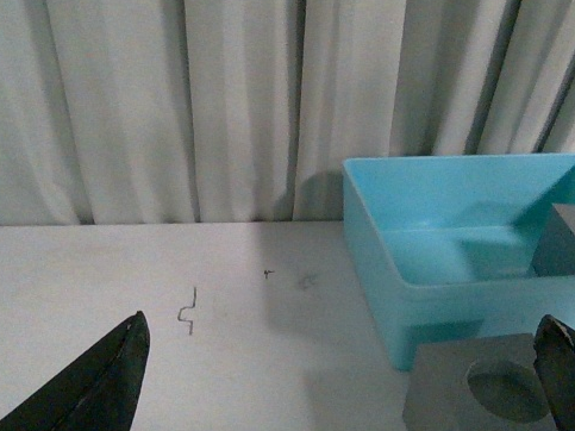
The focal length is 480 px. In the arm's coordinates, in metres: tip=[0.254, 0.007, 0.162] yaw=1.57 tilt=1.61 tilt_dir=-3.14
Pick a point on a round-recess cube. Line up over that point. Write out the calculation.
Round-recess cube: pixel (492, 408)
Going straight down, the gripper lands: below the image
Error right in the image ~ 0.130 m
Error up in the image ~ 0.134 m
Image right, in the arm's axes = (cos(yaw), sin(yaw)) = (cos(1.57), sin(1.57)) = (0.001, 1.000)
Image up, in the arm's axes = (-sin(yaw), cos(yaw)) = (-1.000, 0.001)
Move = error right * image right + error up * image up = 0.130 * (0.001, 1.000) + 0.134 * (-1.000, 0.001) = (-0.134, 0.130) m
New position = tip + move = (0.254, 0.007) + (-0.134, 0.130) = (0.120, 0.137) m
Distance to move = sqrt((-0.134)**2 + 0.130**2) = 0.187 m
Lined up already (within 0.02 m)? 0.187 >= 0.02, so no
